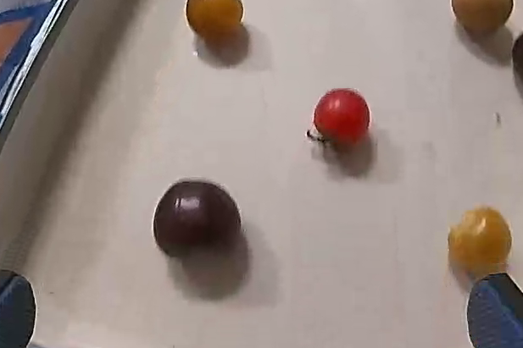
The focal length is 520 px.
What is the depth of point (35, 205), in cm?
18.7
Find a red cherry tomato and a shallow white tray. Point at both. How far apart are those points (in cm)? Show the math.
Red cherry tomato: at (344, 113), depth ≈ 18.0 cm
Shallow white tray: at (325, 335), depth ≈ 16.4 cm
Difference across the image ≈ 7.5 cm
Depth difference = 18.0 - 16.4 = 1.6 cm
Straight-line distance = √(difference across the image² + depth difference²) = √(7.5² + 1.6²) = 7.7 cm
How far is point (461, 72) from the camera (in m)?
0.205
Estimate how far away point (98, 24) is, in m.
0.214
